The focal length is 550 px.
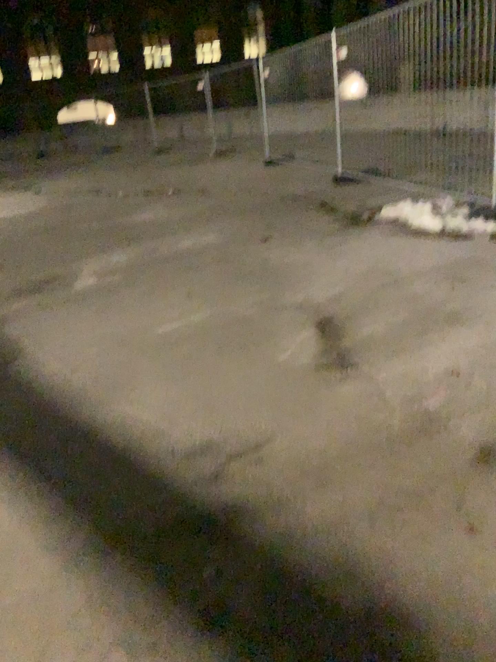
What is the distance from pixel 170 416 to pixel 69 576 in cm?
90

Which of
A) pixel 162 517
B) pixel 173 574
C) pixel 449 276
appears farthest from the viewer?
pixel 449 276

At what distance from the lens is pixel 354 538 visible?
5.95 ft

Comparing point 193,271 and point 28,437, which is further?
point 193,271

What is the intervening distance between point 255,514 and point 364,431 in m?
0.64

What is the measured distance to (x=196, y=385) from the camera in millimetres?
2799

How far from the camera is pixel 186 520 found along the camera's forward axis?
6.45 ft

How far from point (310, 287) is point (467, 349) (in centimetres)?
134

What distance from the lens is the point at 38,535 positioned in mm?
1961

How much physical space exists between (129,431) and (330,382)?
989 millimetres

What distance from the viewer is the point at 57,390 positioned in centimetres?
291

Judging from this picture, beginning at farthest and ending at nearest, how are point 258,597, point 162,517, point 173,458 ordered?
point 173,458 > point 162,517 > point 258,597

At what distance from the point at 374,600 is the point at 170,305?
2.67m

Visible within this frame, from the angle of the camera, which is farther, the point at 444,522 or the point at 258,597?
the point at 444,522

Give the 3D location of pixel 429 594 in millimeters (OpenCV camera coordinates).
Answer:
(530, 789, 1599)

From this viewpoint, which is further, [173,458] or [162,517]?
[173,458]

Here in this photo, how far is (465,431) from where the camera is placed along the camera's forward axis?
88.6 inches

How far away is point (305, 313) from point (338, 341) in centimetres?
47

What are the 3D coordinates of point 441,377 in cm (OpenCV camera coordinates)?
(93, 26, 263)

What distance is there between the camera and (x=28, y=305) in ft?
14.4

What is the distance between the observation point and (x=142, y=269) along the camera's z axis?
16.2 feet

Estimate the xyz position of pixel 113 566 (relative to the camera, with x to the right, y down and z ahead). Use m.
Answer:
(-0.44, 0.80, 1.80)

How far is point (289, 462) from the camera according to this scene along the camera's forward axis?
7.21ft
